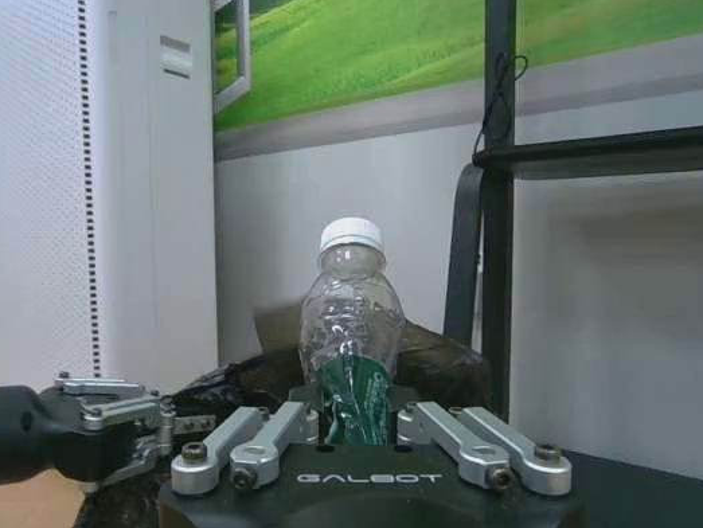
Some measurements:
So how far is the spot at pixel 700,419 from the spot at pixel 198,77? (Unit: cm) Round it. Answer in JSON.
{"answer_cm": 113}
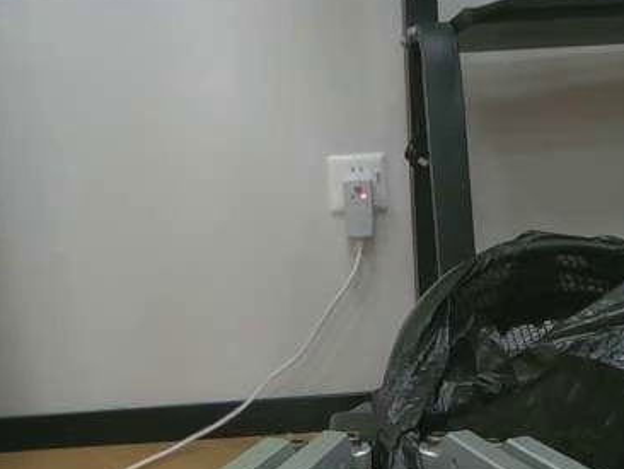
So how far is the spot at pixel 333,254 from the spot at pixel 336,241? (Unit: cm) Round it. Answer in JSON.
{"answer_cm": 2}
